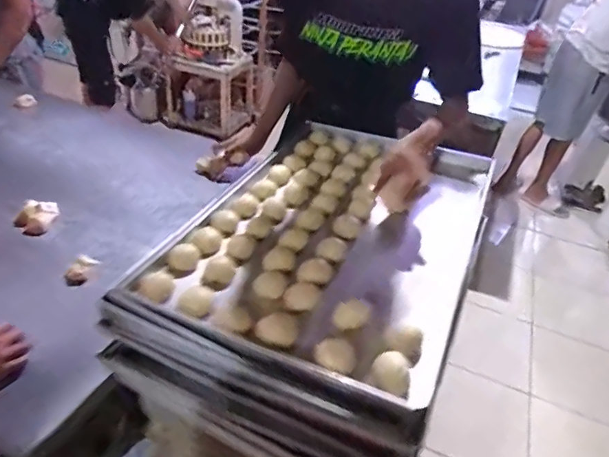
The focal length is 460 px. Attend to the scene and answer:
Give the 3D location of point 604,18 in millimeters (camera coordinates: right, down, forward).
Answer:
(1497, -1050, 2344)

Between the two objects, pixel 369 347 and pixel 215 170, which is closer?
pixel 369 347

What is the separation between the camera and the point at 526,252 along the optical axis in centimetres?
257.1

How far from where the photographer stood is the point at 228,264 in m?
0.72

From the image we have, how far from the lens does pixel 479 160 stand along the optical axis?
41.94 inches

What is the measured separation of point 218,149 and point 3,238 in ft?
1.77

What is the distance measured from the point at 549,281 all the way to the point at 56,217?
2364 millimetres

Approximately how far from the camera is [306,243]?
2.655ft

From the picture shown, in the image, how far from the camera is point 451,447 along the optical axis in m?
1.57

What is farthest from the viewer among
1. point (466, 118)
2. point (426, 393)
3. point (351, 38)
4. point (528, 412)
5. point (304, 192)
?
point (466, 118)

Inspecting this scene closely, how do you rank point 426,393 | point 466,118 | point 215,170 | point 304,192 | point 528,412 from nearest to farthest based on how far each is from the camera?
point 426,393
point 304,192
point 215,170
point 528,412
point 466,118

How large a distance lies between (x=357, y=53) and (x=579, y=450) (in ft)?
4.50

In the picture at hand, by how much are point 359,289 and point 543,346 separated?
5.359 ft

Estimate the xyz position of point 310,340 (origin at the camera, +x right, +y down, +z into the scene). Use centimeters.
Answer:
(0.7, 16.1, 66.3)

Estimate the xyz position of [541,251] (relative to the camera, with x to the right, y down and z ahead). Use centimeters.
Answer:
(130.1, 12.7, 257.4)

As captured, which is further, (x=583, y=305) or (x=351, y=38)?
(x=583, y=305)

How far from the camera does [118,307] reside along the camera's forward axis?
62.4 centimetres

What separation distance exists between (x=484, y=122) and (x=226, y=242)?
140.5 centimetres

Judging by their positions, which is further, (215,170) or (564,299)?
(564,299)

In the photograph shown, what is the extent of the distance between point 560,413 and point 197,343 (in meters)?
1.41

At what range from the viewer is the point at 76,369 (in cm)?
85.6

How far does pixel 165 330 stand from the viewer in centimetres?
61.7

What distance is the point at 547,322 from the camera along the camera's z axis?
8.010ft
